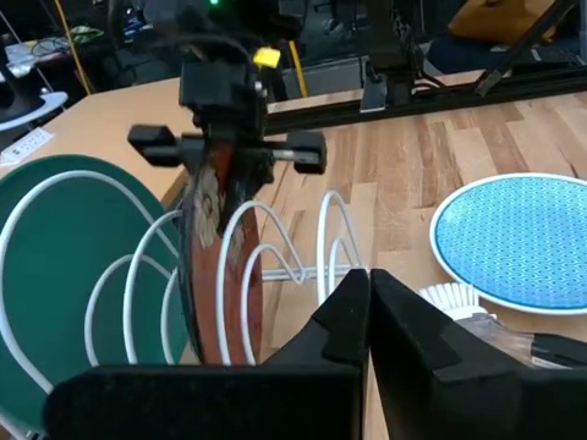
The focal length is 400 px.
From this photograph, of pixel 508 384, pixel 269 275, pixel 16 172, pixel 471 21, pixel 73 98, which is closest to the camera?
pixel 508 384

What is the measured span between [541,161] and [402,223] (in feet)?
0.776

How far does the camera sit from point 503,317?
38.4 centimetres

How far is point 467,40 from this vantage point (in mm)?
1509

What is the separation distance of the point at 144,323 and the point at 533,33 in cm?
76.8

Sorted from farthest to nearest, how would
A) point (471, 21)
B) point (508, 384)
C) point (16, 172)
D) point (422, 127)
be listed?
point (471, 21)
point (422, 127)
point (16, 172)
point (508, 384)

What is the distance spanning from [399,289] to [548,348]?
0.320 meters

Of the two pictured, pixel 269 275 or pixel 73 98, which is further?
pixel 73 98

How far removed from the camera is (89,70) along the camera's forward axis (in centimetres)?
229.3

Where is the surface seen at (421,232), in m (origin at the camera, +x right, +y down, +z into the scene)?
(0.169, 0.017, 0.511)

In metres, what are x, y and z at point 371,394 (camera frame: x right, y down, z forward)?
(0.073, 0.164, 0.364)

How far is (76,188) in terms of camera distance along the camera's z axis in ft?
1.133

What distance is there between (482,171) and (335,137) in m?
0.299

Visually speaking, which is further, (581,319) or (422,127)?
(422,127)

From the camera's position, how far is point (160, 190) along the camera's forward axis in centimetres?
79.6

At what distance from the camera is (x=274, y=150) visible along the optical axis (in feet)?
1.201

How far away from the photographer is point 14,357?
281mm

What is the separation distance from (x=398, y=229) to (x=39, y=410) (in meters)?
0.420

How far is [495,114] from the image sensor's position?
69.7 cm

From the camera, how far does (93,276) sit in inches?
13.87

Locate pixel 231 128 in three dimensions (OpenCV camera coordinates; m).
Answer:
(-0.053, -0.079, 0.350)

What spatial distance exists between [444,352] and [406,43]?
73.7 cm

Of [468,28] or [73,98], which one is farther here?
[73,98]
